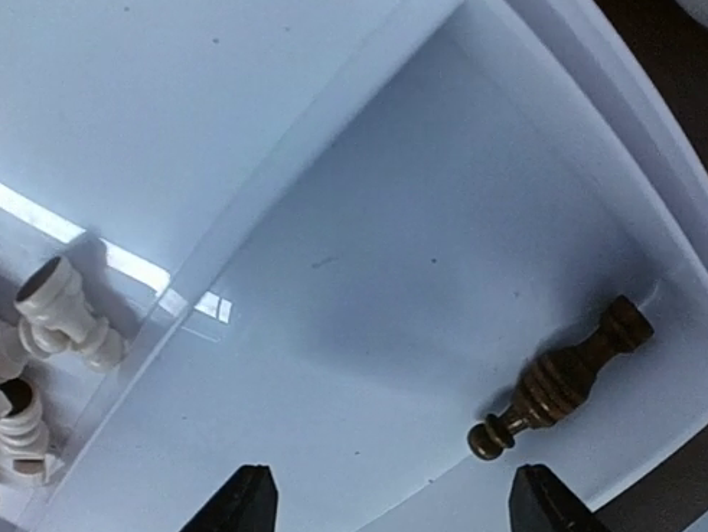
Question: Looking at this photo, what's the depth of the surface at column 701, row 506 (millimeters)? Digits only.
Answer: 208

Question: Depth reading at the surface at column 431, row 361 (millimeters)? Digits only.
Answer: 121

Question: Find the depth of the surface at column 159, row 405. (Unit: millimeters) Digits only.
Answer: 123

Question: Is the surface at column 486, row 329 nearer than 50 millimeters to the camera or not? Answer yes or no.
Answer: No.

